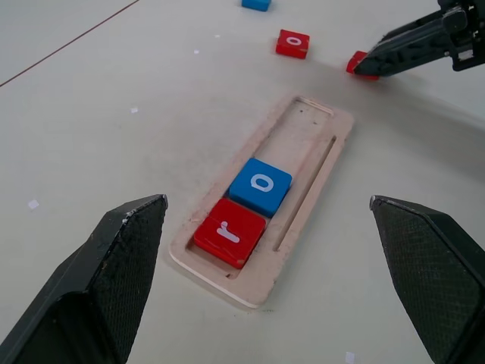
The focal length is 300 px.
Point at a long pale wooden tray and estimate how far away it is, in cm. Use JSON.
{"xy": [301, 136], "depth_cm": 22.1}
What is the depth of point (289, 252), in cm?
16.5
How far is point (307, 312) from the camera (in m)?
0.151
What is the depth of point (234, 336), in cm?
14.1
